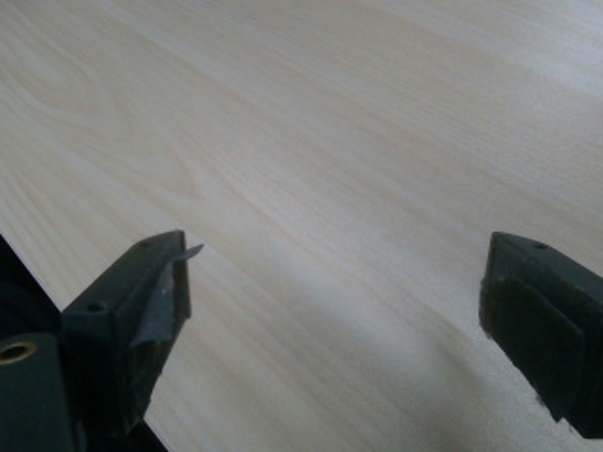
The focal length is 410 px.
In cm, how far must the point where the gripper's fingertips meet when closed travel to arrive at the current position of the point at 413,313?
3.7

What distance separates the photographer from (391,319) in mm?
127

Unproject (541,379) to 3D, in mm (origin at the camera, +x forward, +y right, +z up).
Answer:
(78, 46, -29)

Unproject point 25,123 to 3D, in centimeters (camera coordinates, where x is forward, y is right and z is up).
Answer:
(19.1, -13.1, 4.9)

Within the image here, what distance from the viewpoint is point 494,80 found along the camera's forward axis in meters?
0.167

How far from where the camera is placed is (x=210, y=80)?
189 millimetres

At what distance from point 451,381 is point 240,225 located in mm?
86

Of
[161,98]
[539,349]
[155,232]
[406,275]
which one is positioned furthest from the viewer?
[161,98]

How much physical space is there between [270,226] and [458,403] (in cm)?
8.1

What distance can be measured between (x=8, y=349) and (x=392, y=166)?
5.04 inches

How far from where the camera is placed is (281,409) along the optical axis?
0.119m

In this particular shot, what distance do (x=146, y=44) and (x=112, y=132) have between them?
5.8 cm

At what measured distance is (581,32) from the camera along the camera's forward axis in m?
0.173

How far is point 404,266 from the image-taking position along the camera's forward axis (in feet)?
0.442

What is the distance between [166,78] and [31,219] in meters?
0.087

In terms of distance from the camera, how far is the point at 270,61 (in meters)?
0.190

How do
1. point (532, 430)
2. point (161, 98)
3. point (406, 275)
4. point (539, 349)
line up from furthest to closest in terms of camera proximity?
point (161, 98) > point (406, 275) > point (532, 430) > point (539, 349)

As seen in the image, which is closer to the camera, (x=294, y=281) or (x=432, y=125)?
(x=294, y=281)

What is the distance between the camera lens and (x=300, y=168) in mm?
159

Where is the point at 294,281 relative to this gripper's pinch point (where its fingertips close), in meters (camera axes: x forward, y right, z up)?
(0.025, -0.010, -0.012)

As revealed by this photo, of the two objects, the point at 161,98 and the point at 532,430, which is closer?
the point at 532,430

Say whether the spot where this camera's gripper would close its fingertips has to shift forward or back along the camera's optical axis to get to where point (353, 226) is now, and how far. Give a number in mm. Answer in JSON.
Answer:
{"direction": "forward", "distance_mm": 32}

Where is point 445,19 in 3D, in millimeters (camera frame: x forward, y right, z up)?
(188, 66, 95)

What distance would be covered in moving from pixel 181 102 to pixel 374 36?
0.306 ft

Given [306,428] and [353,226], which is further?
[353,226]

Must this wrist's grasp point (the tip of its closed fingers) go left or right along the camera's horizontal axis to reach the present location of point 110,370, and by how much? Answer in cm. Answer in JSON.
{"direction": "left", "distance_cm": 3.8}

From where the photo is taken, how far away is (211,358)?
12.8 cm
